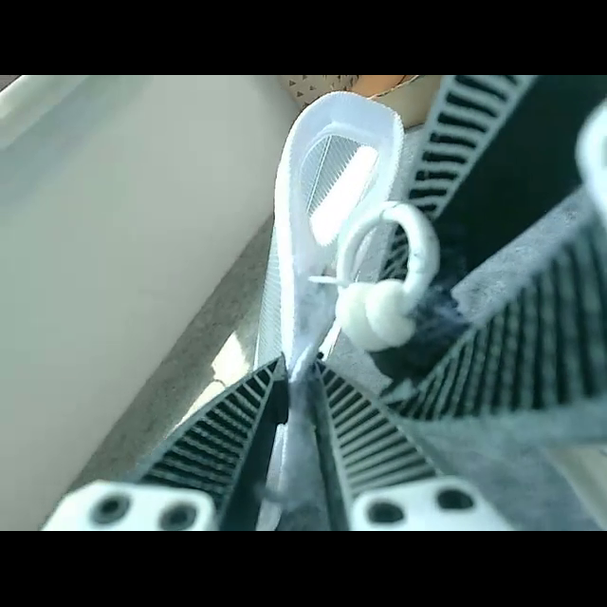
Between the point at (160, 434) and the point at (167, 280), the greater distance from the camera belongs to the point at (167, 280).
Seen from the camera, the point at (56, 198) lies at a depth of 40.6 centimetres.
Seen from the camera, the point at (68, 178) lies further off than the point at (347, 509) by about 33.5 centimetres.
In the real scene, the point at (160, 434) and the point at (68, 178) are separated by 25.7 centimetres, point to point.
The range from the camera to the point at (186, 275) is 50.3 centimetres.
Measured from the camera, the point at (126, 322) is 46.5 centimetres away.
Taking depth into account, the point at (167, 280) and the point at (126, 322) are 6.4 centimetres apart.
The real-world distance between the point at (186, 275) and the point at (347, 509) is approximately 45.8 centimetres.
